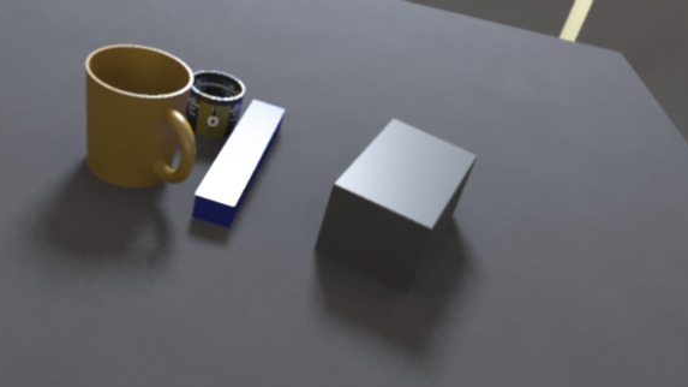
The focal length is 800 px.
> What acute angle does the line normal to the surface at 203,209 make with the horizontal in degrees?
0
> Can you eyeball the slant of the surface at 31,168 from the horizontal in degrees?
0
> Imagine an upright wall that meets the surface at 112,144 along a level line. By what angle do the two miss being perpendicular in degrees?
86
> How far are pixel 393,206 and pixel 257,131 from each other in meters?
0.162
